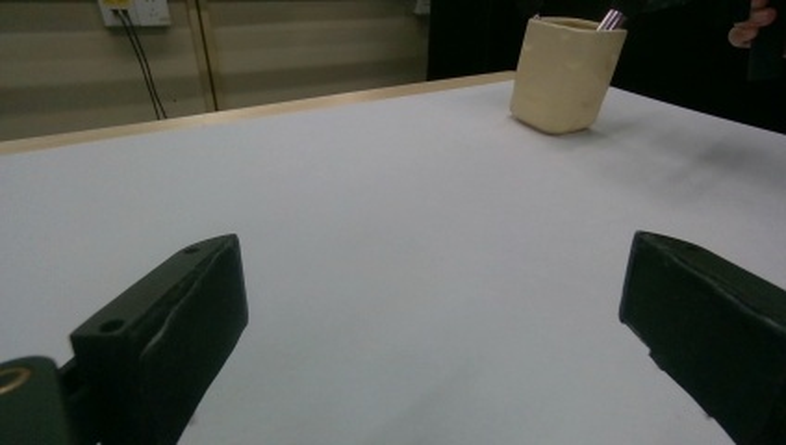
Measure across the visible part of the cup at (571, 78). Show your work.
Actual size ≈ 9.6 cm
Edges: (519, 65), (607, 87)
Size in the image = √((607 − 519)² + (87 − 65)²) = 91 px
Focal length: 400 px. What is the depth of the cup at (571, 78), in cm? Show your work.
Depth = focal length × actual size ÷ size in the image = 400 × 9.6 ÷ 91 = 42.2 cm
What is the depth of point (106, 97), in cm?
119.6
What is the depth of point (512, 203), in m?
0.32
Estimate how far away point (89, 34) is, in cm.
110.4
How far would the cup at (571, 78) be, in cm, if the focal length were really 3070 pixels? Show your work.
Depth = focal length × actual size ÷ size in the image = 3070 × 9.6 ÷ 91 = 323.9 cm
